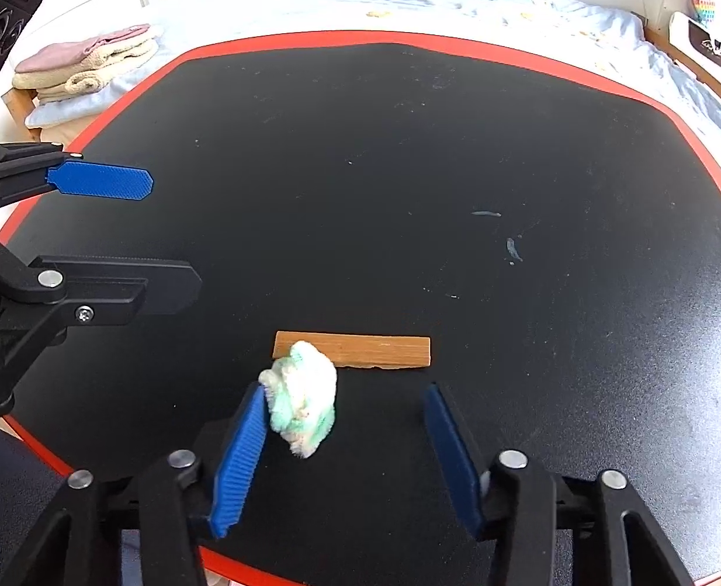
What is the depth value of pixel <522, 318>, in centimeters? No need to be exact. Answer: 14cm
Estimate how far from the lens pixel <572, 93> is. Use centimeters. No need to be exact. Answer: 28cm
Can you tell how far pixel <264, 24> is from the camera, in centimeters? No need to be exact. Answer: 68cm
What's the camera depth reading for pixel <361, 446>, in centimeters? No need to be exact. Answer: 12cm
Which one is less deep in the scene, pixel <470, 50> or pixel <554, 350>? Answer: Pixel <554, 350>
For this image, determine the depth of pixel <356, 54>. Use centimeters. No need to be exact. Answer: 32cm
